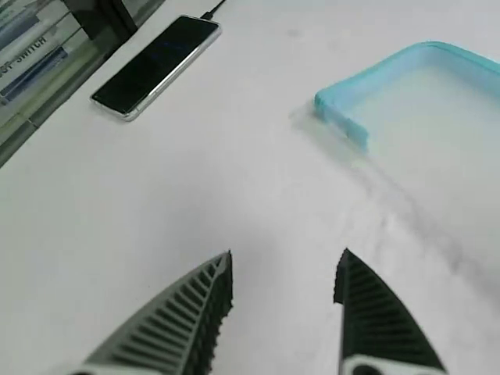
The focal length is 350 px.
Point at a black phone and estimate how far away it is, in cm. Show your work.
Location: (156, 66)
Edges: (110, 109), (211, 18)
Apparent span = sqrt((211 - 110)**2 + (109 - 18)**2) = 136 px
True span ~ 18.2 cm
Depth = focal length * true span / apparent span = 350 * 18.2 / 136 = 46.8 cm
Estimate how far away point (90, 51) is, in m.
0.549
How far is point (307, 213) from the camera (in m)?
0.276
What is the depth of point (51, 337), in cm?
30.1
